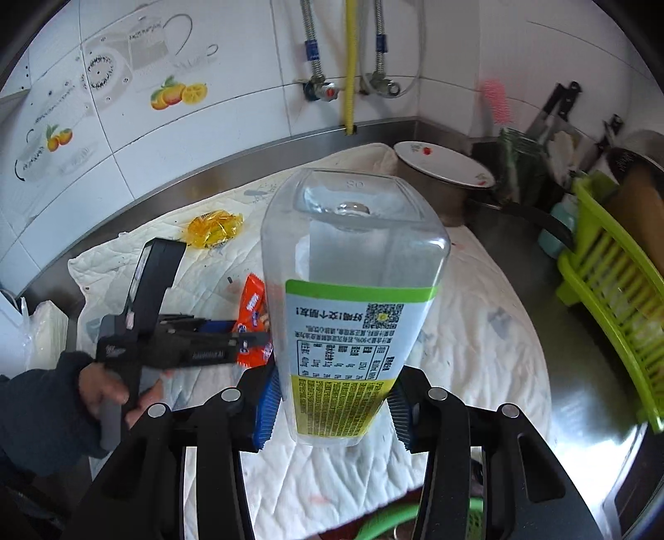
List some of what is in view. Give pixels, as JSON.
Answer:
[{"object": "clear plastic bottle", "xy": [353, 291]}]

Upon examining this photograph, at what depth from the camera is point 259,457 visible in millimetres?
205

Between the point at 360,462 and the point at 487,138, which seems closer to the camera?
the point at 360,462

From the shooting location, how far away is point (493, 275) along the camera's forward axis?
0.329m

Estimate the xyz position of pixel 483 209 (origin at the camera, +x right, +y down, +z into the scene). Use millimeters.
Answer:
(312, -150, 441)

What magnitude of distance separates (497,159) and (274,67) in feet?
1.508

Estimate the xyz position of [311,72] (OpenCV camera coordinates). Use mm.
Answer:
(-37, -384, 351)

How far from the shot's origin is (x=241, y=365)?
27.2cm

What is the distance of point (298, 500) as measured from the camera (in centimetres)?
17.6

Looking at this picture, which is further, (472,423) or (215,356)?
(215,356)

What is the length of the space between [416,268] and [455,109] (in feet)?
1.820

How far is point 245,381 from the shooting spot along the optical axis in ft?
0.291

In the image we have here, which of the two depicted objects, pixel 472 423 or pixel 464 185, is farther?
pixel 464 185

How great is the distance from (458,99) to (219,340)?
58.3cm

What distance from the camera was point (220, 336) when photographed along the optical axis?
0.641ft

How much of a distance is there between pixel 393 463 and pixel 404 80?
0.658m

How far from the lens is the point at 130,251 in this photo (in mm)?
376

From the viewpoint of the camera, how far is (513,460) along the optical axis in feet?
0.139
